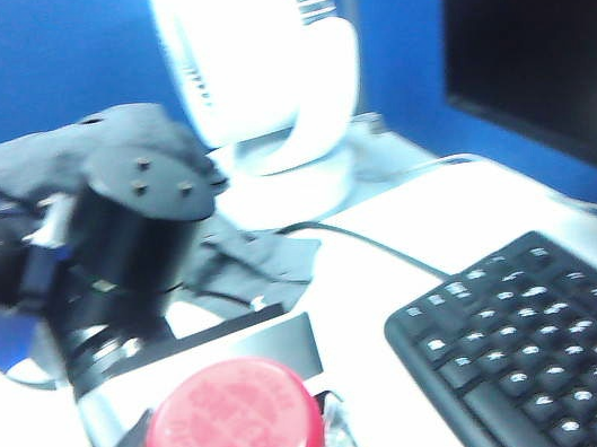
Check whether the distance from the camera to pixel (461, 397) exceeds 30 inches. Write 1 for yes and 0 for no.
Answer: 0
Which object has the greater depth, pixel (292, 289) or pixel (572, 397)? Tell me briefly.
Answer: The farther one is pixel (292, 289).
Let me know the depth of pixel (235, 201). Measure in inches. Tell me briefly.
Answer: I'd estimate 22.8 inches.
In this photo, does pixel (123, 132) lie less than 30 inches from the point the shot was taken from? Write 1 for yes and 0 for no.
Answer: 1
